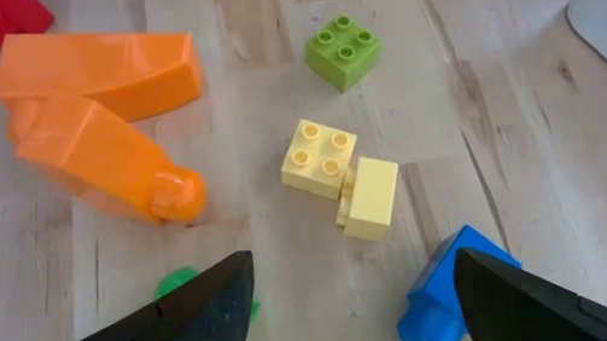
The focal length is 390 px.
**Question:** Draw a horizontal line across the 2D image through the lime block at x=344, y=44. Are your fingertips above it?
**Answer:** No.

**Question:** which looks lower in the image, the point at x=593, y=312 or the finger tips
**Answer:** The point at x=593, y=312.

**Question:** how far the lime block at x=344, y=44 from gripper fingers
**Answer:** 16.2 cm.

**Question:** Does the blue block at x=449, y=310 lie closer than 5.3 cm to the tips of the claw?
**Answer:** no

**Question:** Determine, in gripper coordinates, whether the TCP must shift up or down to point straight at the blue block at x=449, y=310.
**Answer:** Down.

